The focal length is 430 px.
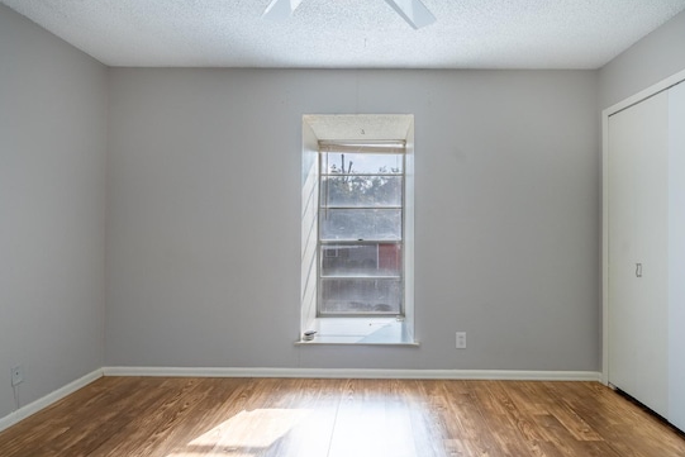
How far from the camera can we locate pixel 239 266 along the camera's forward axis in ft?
11.2

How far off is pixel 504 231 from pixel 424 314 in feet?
2.97

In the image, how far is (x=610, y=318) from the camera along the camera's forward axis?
3238 millimetres

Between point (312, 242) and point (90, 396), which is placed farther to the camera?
point (312, 242)

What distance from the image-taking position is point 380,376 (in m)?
3.36

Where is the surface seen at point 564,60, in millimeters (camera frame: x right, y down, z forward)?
(1652, -1253, 3301)

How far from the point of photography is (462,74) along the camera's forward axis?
3481 millimetres

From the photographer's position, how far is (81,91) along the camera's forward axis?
3160 millimetres

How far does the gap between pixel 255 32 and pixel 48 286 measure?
2.16m

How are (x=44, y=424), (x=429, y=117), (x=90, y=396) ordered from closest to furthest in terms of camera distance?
1. (x=44, y=424)
2. (x=90, y=396)
3. (x=429, y=117)

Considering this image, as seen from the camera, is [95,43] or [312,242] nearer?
[95,43]

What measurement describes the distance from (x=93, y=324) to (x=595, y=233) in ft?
13.0

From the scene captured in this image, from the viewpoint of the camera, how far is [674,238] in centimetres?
259

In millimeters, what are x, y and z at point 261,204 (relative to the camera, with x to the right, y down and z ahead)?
(-646, -189, 3427)

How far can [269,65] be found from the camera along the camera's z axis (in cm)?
341

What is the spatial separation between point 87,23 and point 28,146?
865mm

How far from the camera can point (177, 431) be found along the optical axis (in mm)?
2413

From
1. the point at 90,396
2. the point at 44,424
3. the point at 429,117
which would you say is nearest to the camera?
the point at 44,424

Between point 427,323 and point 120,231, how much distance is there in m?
2.54

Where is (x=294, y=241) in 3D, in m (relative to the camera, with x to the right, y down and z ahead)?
(-0.38, 0.10, 3.41)

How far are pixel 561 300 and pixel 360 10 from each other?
101 inches

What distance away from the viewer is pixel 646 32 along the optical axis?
286cm

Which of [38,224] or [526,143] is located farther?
[526,143]
